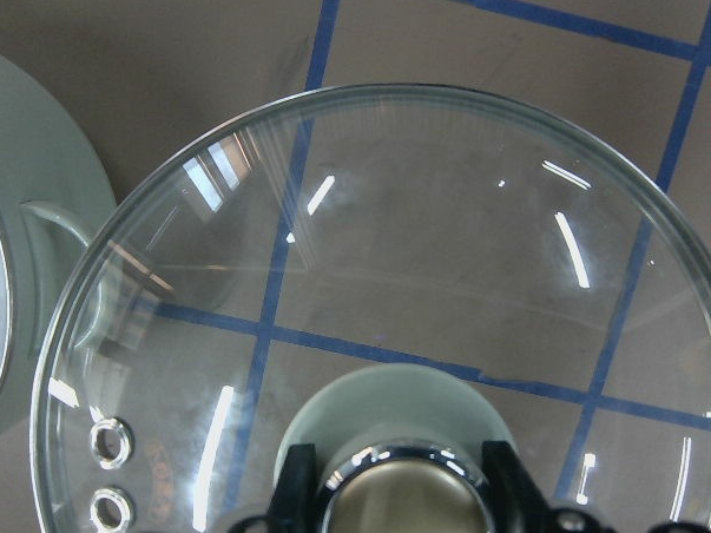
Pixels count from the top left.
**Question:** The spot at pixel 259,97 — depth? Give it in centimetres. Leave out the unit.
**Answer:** 34.9

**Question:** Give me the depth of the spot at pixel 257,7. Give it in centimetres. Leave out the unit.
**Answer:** 34.0

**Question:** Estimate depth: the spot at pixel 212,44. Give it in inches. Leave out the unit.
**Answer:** 13.5

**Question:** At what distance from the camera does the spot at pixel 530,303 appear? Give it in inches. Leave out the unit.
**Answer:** 13.9

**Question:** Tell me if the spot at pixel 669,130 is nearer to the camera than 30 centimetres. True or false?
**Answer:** False.

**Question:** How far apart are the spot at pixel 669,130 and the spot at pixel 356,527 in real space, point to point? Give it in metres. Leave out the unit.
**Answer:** 0.338

